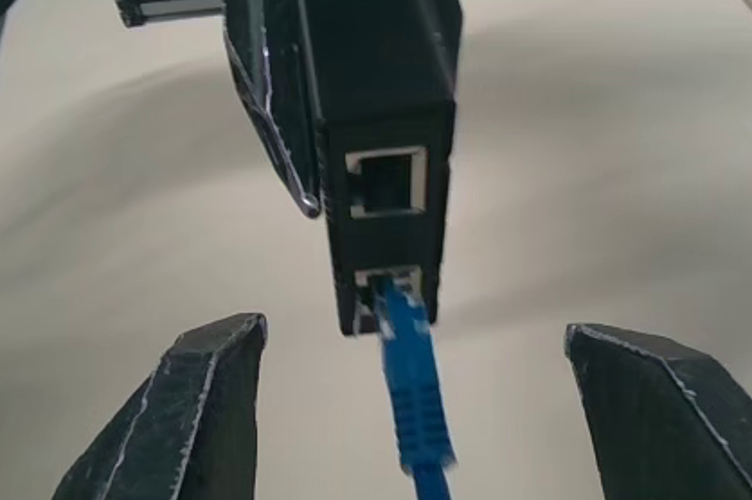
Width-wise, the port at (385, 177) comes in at 1.2 centimeters.
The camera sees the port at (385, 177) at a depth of 10.8 centimeters.
